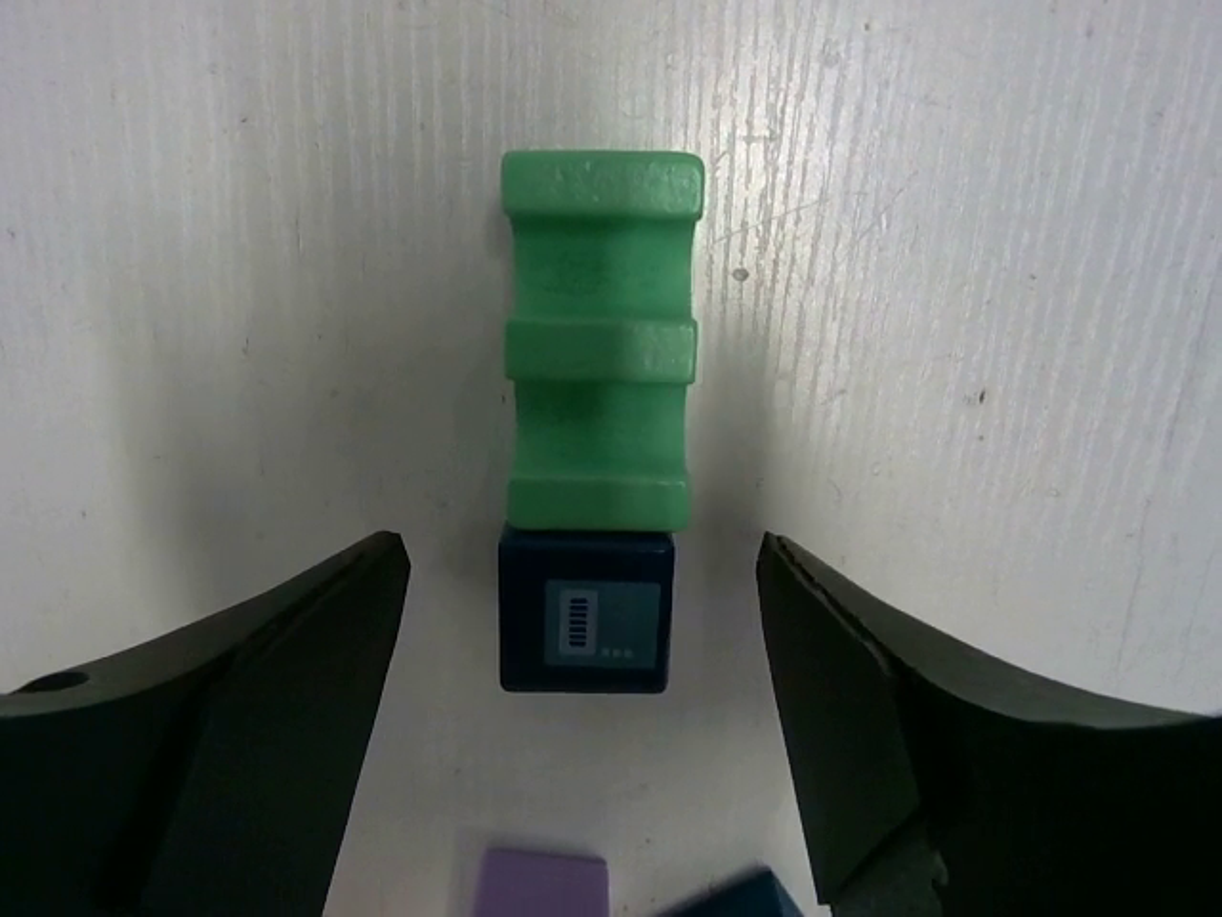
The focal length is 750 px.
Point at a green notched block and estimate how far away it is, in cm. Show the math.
Location: (600, 335)
Edge pixels: (594, 530), (603, 152)
Size in pixels = √((603 - 594)² + (530 - 152)²) = 378 px
True size ≈ 5.9 cm
Depth = focal length · true size / size in pixels = 750 · 5.9 / 378 = 11.7 cm
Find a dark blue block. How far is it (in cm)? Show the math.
Location: (583, 593)
Edge pixels: (501, 609), (671, 613)
Size in pixels = √((671 - 501)² + (613 - 609)²) = 170 px
True size ≈ 2.9 cm
Depth = focal length · true size / size in pixels = 750 · 2.9 / 170 = 12.8 cm
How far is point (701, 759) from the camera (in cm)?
16.9
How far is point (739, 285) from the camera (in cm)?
14.2
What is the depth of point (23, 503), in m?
0.153
